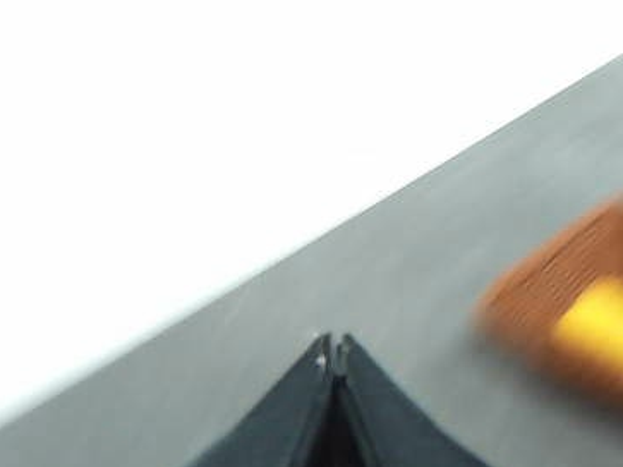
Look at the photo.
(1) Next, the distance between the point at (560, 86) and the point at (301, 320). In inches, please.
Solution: roughly 20.8 inches
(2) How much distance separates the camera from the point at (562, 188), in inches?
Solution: roughly 32.0 inches
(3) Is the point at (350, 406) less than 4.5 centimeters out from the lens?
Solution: no
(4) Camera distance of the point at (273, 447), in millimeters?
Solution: roughly 92 millimeters
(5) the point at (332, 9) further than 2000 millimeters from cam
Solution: no
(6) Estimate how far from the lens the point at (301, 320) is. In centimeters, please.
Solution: roughly 74.6 centimeters
